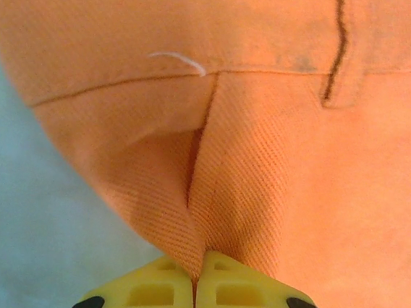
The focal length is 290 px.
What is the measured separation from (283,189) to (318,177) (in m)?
0.024

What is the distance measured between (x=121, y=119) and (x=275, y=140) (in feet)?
0.157

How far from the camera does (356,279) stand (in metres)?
0.129

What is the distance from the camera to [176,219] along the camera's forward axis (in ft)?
0.253

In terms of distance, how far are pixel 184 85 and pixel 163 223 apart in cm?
3.9

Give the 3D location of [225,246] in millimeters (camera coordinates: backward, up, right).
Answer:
(-91, -30, 6)

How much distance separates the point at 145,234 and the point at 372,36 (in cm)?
10.5

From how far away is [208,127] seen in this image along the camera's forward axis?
0.086 meters

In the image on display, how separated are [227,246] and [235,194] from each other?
0.058ft

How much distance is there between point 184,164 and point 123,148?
1.9cm

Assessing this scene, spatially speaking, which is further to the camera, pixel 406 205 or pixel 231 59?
pixel 406 205

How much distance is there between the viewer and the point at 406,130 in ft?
0.408

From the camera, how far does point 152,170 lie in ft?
0.258

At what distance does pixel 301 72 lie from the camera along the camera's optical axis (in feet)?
0.325

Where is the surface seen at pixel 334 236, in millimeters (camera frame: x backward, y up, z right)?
(-121, -35, 54)

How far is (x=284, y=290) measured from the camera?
0.068 metres

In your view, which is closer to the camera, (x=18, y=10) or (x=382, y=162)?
(x=18, y=10)

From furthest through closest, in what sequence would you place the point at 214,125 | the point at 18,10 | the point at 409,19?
the point at 409,19
the point at 214,125
the point at 18,10

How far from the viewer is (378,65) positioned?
0.111m

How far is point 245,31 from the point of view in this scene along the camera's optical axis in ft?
0.289

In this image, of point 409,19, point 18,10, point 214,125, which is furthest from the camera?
point 409,19

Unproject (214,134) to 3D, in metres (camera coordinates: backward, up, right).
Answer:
(-0.086, 0.006, 0.003)

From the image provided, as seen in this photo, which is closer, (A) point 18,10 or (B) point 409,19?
(A) point 18,10
